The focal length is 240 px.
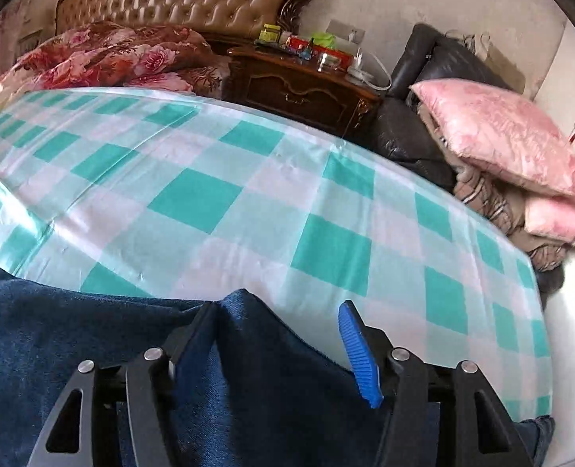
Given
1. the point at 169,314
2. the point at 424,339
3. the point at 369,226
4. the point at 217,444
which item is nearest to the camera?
the point at 217,444

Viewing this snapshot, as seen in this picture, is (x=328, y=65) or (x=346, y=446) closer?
(x=346, y=446)

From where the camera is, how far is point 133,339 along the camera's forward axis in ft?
0.294

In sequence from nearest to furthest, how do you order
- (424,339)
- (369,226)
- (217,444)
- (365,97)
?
1. (217,444)
2. (424,339)
3. (369,226)
4. (365,97)

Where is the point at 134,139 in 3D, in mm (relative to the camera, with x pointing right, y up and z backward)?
(-158, 100, -207)

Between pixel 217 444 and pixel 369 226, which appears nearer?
pixel 217 444

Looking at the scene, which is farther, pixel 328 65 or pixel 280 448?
pixel 328 65

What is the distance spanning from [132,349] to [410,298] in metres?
0.185

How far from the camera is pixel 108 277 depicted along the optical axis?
0.389ft

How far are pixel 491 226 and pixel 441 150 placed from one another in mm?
259

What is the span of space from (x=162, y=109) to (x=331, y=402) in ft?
1.120

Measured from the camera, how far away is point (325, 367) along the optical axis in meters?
0.107

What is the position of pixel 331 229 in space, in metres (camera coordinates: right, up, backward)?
(0.035, 0.003, -0.193)

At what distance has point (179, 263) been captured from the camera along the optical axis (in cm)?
14.0

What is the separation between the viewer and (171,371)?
0.197 feet

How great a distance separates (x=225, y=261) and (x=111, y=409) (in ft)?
0.366

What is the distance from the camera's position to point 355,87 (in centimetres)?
73.1

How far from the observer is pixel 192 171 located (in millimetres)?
195

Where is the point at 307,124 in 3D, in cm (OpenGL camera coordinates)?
(7.5, 40.5, -84.9)

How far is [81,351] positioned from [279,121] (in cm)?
30.8

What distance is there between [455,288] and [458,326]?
0.040 metres

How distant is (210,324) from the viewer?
0.322 ft

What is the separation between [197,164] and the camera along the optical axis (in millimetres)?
202
